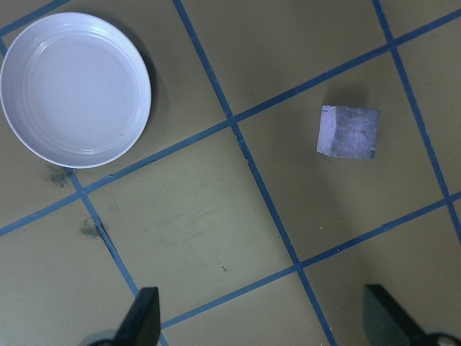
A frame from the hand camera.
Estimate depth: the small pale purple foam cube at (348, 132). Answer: Roughly 412 millimeters.
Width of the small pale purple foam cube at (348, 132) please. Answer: 74 millimeters wide.
